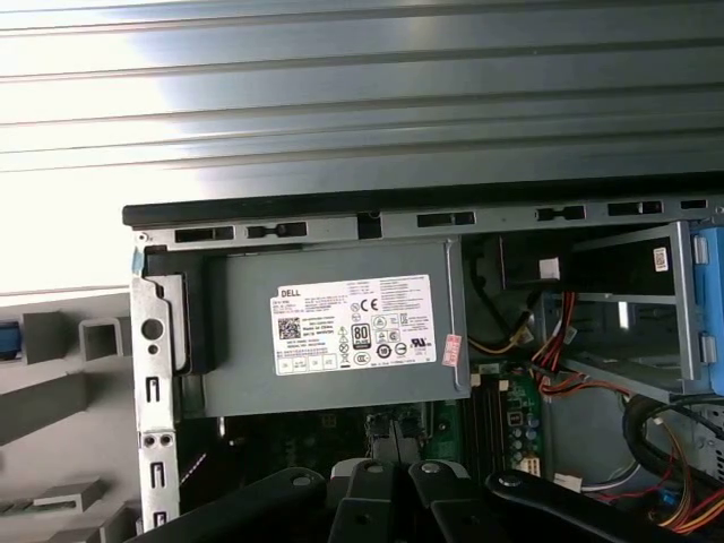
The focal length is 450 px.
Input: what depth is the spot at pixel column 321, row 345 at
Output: 214 millimeters.
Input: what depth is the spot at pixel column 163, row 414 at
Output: 197 millimeters.
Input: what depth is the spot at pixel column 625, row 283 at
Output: 267 millimeters.
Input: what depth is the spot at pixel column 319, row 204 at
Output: 205 millimeters.
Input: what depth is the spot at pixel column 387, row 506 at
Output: 94 millimeters.
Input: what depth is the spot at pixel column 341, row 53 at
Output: 377 millimeters.
